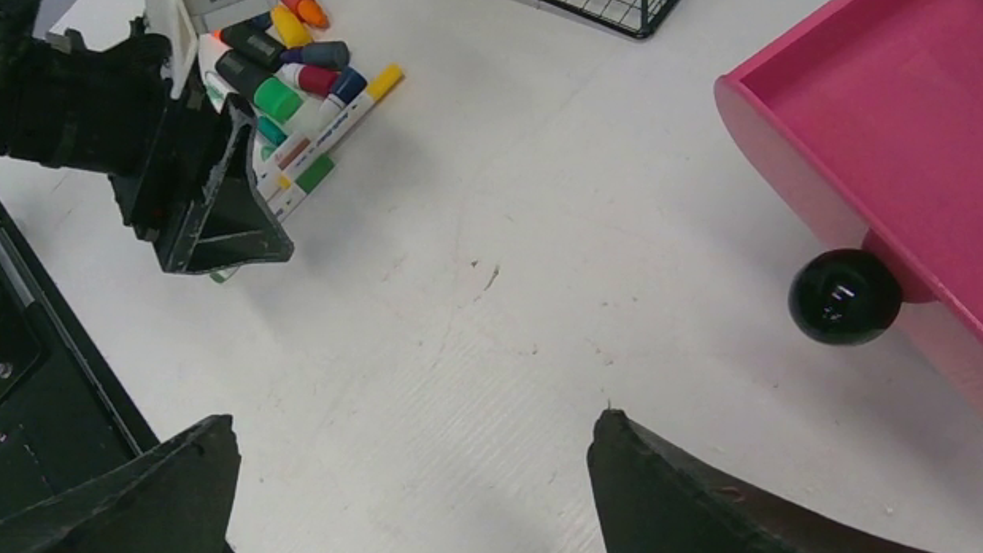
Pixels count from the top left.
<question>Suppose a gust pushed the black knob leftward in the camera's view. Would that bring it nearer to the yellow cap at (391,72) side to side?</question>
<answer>Yes</answer>
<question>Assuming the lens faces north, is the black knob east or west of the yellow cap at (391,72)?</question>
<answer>East</answer>
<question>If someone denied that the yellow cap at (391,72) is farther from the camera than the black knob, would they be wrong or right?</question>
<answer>Wrong</answer>
